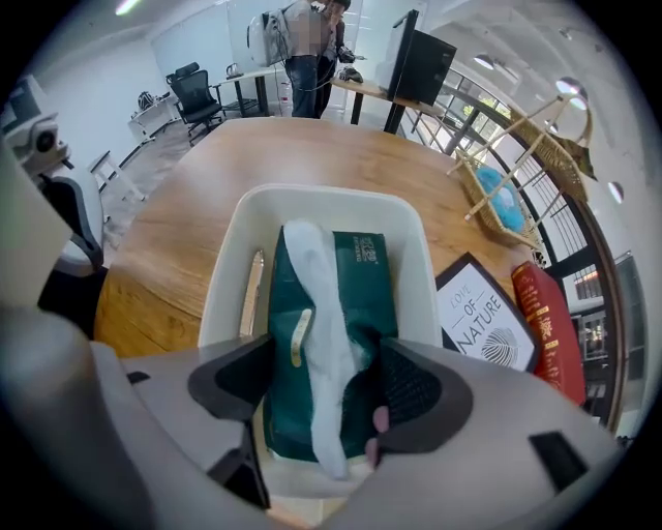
Tell me how much more distant the spot at column 339, row 174 is than the spot at column 288, row 320. I need it in centimeters. 17.5cm
Please identify which of the green tissue pack near column 362, row 294 and the spot at column 457, row 316 is nearest the camera. The green tissue pack near column 362, row 294
Looking at this photo, what's the depth of the spot at column 465, row 233 in centimeters? 23.4cm
distance the green tissue pack near column 362, row 294 and the white plastic holder near column 223, row 290
I need it in centimeters. 7.9cm
Report the depth value at the white plastic holder near column 223, row 290. I need it in centimeters. 7.6cm
